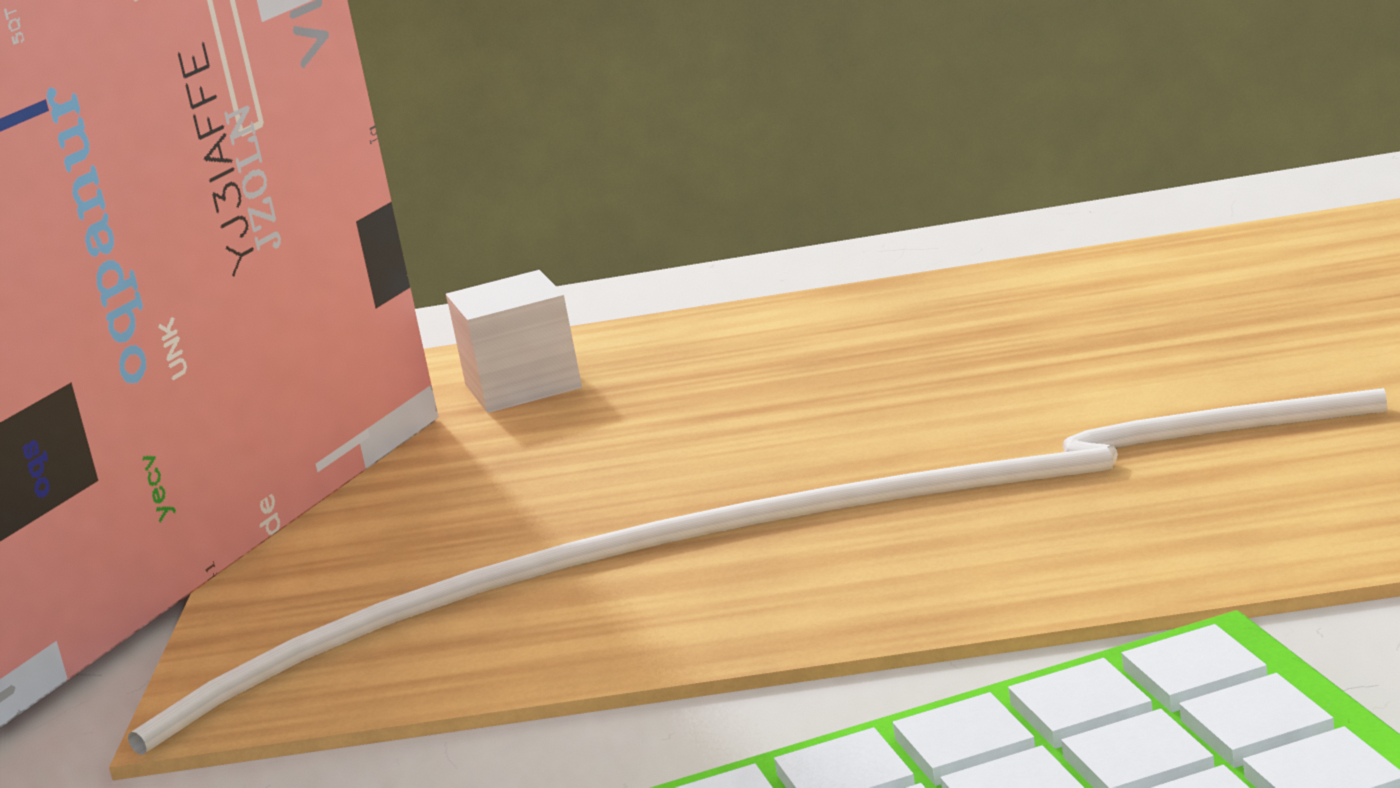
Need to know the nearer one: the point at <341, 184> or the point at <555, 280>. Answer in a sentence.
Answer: It's the point at <341, 184>.
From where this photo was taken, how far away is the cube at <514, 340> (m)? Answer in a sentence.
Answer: The cube at <514, 340> sits about 0.562 m away.
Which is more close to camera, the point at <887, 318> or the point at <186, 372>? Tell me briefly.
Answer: The point at <186, 372>, by the look of it.
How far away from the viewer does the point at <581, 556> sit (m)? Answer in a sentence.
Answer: Its depth is about 0.475 m.
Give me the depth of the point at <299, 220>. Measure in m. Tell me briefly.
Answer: Estimated at 0.520 m.
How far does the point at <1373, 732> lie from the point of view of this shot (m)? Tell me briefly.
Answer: About 0.350 m from the camera.
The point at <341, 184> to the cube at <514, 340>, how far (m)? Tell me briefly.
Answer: Close to 0.057 m.
